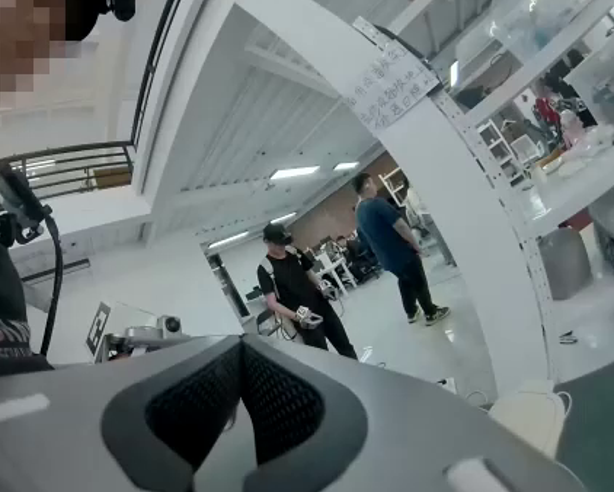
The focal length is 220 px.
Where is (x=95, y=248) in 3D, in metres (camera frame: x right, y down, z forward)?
(-3.283, 0.085, 2.444)

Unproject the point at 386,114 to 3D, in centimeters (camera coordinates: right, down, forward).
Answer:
(30.4, -45.8, 72.8)

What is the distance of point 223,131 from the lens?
7.086ft

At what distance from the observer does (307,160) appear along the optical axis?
4311 millimetres

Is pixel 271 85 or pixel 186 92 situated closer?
pixel 186 92

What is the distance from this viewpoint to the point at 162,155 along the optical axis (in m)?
1.66

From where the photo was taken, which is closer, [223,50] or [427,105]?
[427,105]

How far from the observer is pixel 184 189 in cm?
272.4

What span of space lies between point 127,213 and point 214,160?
131.9 centimetres

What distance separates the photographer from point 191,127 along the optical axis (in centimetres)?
152.0

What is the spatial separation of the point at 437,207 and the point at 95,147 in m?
3.82

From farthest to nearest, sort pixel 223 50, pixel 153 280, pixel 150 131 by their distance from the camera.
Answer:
pixel 153 280
pixel 150 131
pixel 223 50

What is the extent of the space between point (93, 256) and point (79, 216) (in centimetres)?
128.8

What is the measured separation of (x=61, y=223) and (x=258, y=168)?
2.96 m

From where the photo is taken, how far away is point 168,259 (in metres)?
3.44

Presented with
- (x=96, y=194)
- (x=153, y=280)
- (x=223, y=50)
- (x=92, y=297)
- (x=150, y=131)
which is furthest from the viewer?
(x=153, y=280)

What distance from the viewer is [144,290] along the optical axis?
2958 millimetres

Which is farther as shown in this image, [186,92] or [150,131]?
[150,131]

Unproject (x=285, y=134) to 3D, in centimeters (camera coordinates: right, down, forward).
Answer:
(-25.1, -162.7, 301.3)

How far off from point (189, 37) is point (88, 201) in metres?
2.19

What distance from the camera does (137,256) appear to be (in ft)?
9.94

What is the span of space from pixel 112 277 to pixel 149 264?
66.9cm

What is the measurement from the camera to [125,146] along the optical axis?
2.37 m
